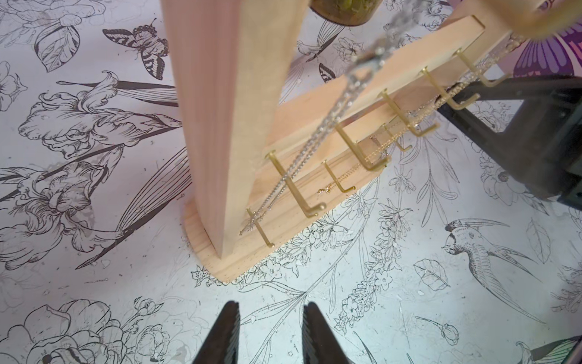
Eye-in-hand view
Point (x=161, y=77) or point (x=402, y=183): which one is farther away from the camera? point (x=402, y=183)
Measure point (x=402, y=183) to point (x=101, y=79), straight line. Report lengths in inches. roughly 15.7 inches
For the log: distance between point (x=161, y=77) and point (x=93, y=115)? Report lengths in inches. roughly 3.4 inches
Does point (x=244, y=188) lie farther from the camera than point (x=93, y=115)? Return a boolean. false
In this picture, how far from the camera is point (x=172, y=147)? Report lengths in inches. roughly 10.9 inches
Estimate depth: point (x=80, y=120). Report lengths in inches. roughly 10.1 inches
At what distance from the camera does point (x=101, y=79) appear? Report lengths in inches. roughly 10.9 inches
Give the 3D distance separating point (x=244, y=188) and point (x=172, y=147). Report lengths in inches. roughly 7.6 inches
